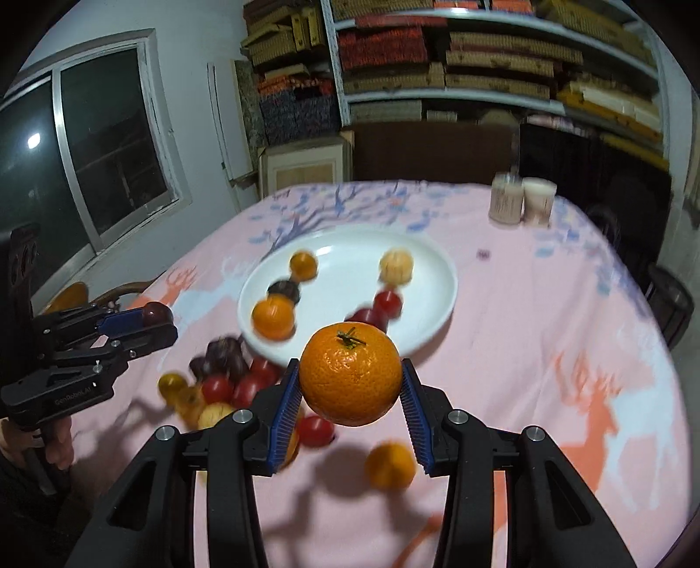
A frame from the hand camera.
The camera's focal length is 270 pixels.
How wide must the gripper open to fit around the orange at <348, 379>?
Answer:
1.6 inches
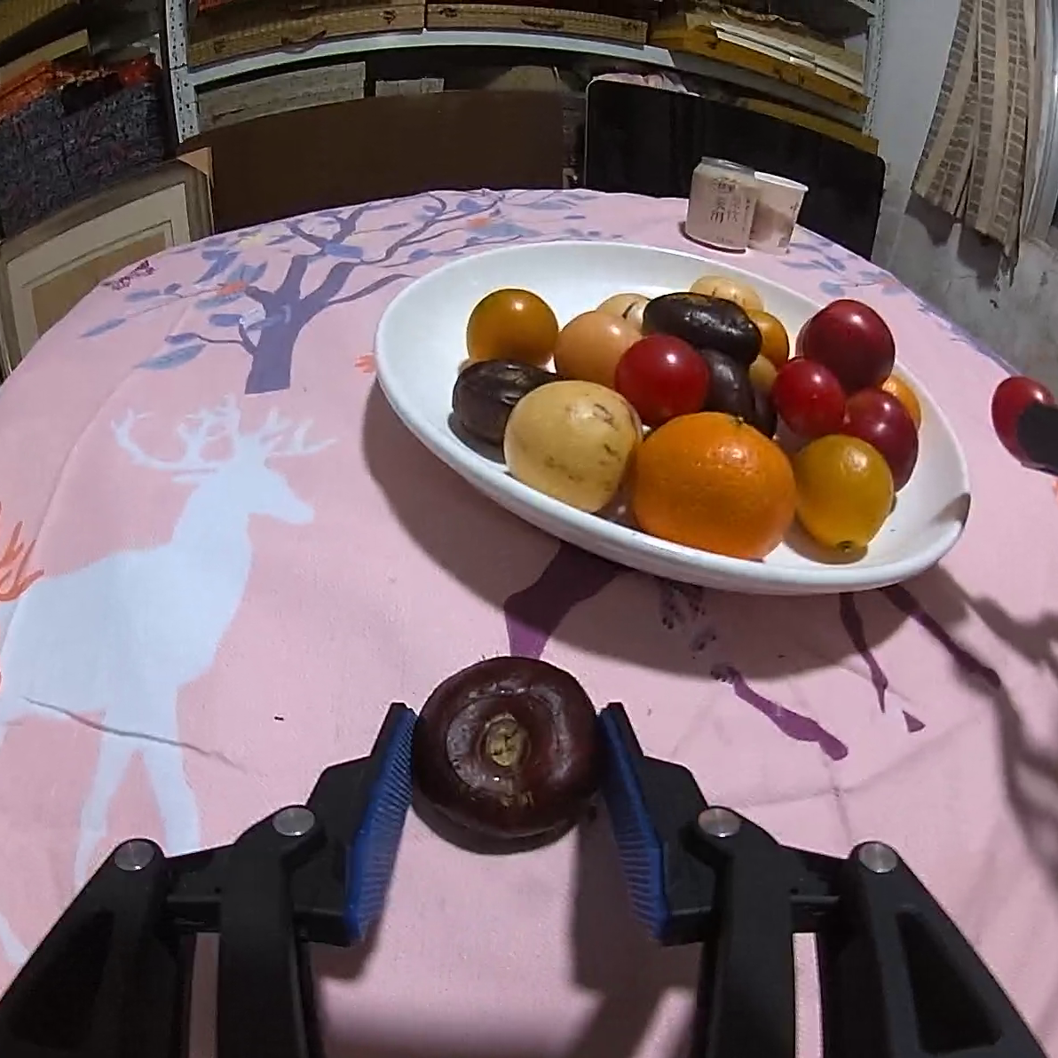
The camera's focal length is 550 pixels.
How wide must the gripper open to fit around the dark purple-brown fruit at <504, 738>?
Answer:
1.5 inches
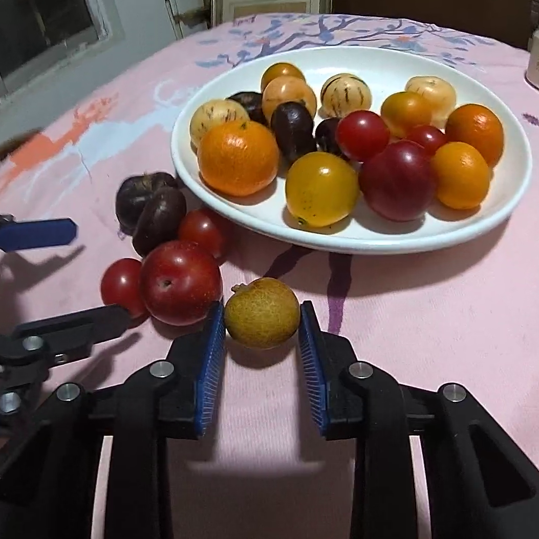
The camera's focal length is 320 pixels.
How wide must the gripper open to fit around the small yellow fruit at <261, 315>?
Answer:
1.1 inches
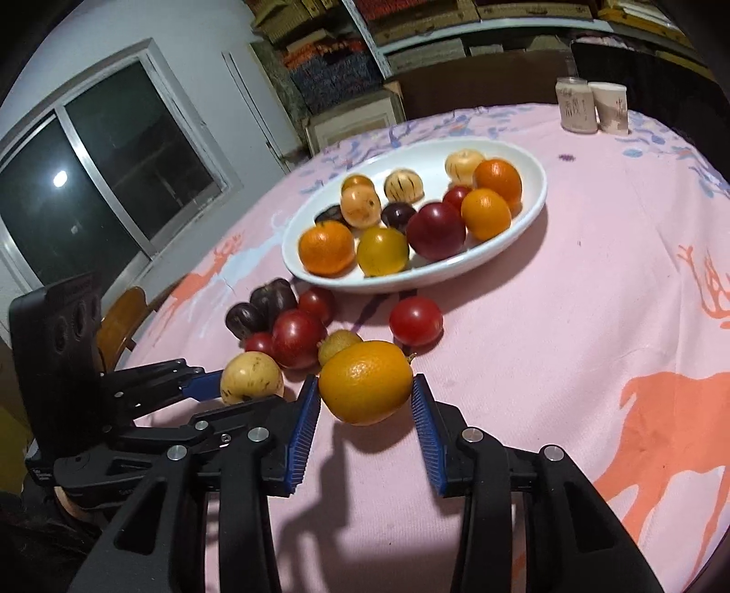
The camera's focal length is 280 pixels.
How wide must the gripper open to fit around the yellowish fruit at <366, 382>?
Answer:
1.6 inches
